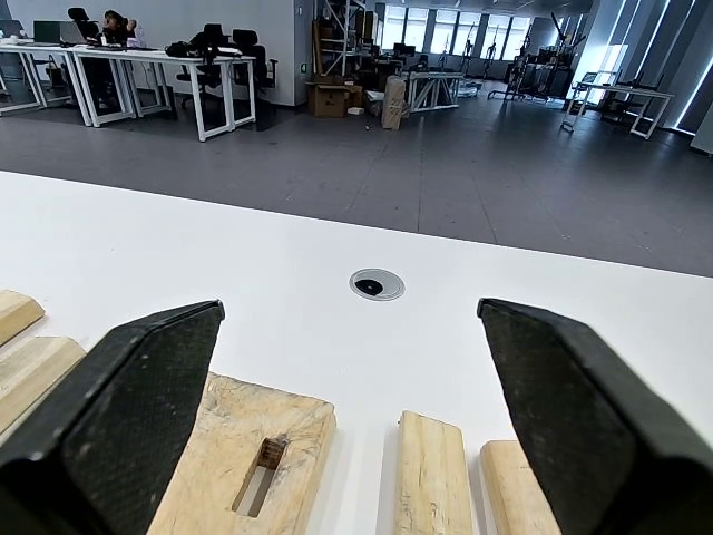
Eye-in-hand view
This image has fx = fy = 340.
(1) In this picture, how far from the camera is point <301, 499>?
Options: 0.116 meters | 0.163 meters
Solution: 0.163 meters
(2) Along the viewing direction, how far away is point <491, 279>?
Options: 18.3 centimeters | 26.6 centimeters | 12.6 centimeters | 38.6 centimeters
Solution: 38.6 centimeters
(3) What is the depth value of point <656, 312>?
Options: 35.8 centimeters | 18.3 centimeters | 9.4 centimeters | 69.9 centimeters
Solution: 35.8 centimeters
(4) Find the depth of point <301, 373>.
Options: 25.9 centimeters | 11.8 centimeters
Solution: 25.9 centimeters
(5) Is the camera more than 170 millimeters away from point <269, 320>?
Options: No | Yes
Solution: Yes
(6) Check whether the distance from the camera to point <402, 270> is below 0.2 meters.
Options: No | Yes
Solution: No
